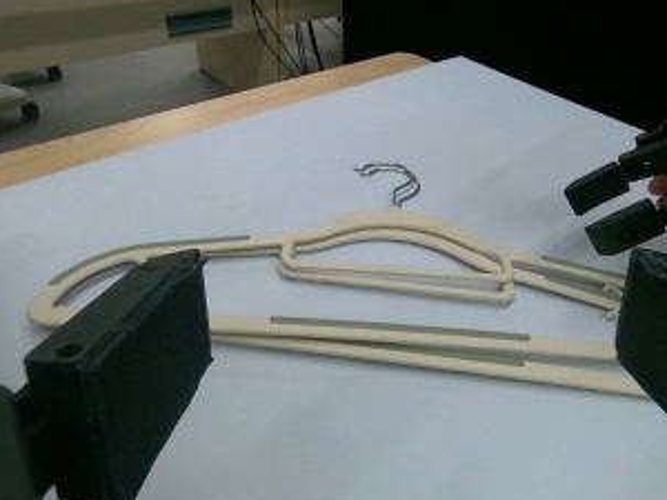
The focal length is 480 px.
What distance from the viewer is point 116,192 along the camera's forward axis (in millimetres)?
381

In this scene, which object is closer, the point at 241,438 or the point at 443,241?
the point at 241,438

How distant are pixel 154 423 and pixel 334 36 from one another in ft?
7.239

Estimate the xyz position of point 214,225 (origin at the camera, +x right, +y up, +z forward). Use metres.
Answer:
(-0.085, 0.018, 0.354)

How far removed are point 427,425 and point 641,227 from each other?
0.173 m

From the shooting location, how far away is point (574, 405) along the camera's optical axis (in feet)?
0.818

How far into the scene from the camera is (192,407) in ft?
0.797

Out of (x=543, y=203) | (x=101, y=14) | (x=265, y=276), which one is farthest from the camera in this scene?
(x=101, y=14)

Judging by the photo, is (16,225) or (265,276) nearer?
(265,276)

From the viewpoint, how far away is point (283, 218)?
364 mm

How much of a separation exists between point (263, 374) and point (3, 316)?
155mm

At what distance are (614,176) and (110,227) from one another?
35.3 cm

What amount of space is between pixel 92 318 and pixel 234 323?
20.5 centimetres

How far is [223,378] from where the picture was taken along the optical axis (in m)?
0.256

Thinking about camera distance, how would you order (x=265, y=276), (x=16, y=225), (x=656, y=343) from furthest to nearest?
(x=16, y=225), (x=265, y=276), (x=656, y=343)

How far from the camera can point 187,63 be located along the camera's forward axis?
214.2 centimetres

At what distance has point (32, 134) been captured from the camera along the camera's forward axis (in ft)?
5.285

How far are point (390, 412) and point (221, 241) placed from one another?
0.164 metres

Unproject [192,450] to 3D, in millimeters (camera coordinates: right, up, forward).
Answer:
(-65, -92, 227)

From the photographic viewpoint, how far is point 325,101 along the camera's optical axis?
524 millimetres

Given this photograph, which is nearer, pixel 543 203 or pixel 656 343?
pixel 656 343

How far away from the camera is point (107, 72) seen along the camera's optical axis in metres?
2.024

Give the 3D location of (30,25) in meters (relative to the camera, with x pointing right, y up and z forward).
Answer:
(-0.747, 0.556, 1.217)
